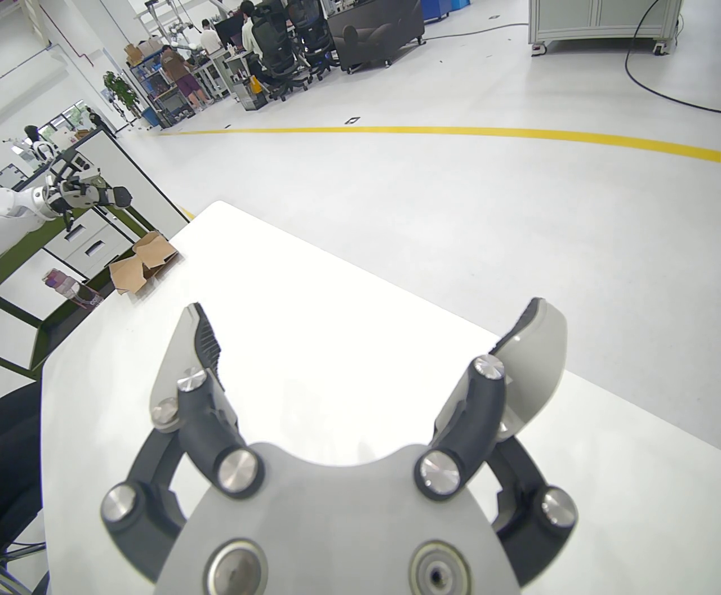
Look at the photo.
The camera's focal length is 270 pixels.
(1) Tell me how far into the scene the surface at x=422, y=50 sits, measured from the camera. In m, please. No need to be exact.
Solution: 2.8 meters
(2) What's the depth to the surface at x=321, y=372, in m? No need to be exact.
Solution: 0.3 meters
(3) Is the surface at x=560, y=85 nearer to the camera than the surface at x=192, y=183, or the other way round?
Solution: the surface at x=560, y=85
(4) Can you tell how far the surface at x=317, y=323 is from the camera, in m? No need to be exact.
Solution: 0.4 meters
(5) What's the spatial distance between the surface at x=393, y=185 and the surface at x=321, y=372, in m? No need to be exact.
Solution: 1.4 meters
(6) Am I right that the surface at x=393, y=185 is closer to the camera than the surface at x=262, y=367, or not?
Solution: no
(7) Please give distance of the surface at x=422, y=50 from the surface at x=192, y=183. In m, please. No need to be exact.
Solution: 2.7 meters
